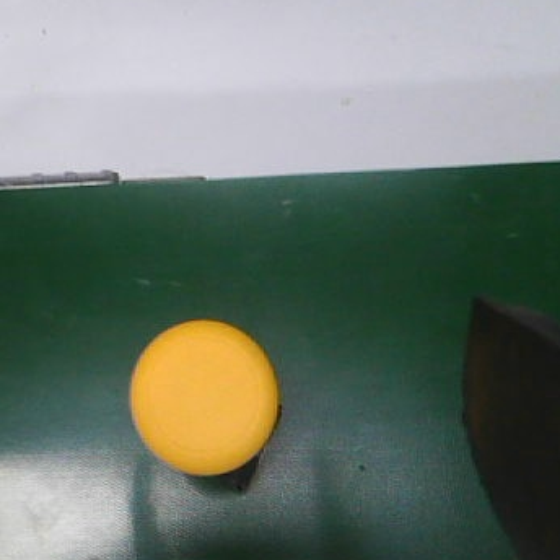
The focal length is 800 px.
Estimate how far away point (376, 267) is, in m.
0.287
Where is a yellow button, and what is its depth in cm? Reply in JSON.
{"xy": [204, 385], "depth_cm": 22.0}
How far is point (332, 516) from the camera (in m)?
0.259
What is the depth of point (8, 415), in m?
0.280
